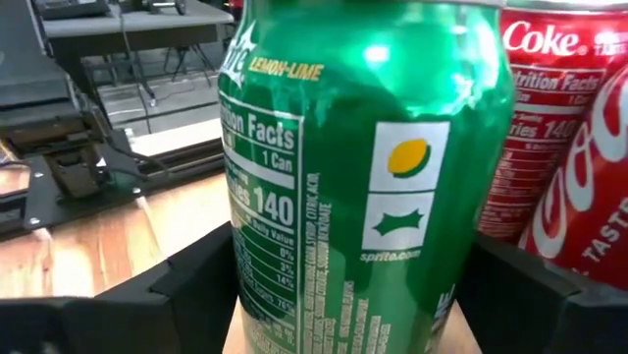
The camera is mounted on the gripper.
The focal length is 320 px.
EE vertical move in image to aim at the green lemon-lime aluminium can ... Up
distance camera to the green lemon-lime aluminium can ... 2.4 inches
